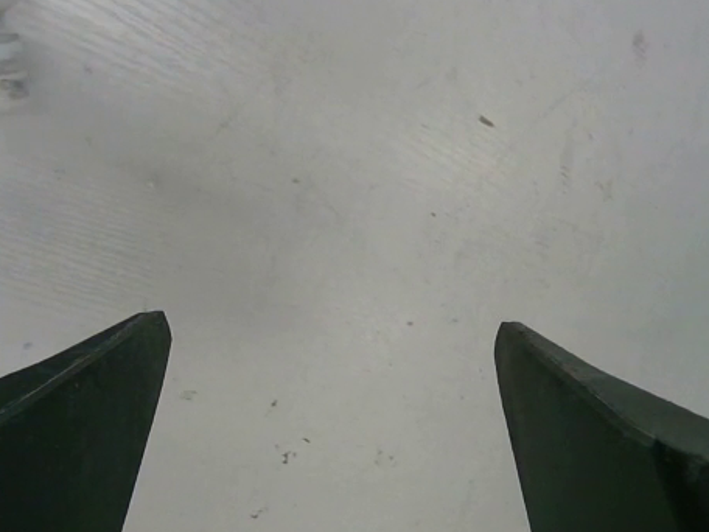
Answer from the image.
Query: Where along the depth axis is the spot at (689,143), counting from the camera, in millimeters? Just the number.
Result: 456
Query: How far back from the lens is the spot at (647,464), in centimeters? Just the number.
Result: 7.3
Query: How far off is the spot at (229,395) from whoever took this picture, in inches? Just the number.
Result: 13.6
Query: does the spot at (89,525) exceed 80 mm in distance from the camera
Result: Yep.
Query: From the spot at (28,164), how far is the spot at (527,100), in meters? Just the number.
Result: 0.276
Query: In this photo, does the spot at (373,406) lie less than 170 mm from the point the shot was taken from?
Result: Nope.
